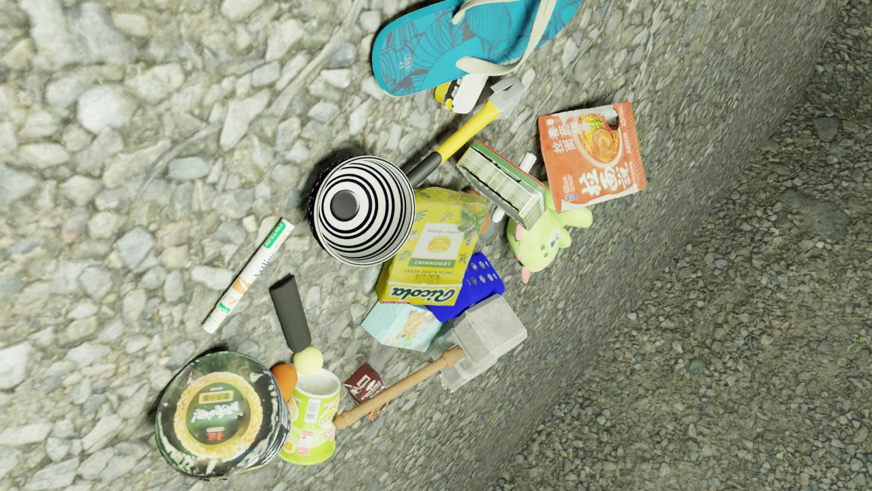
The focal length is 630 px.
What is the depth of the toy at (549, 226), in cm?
114.8
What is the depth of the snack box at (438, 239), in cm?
88.2
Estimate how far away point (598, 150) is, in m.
1.032
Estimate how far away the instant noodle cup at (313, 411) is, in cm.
88.8
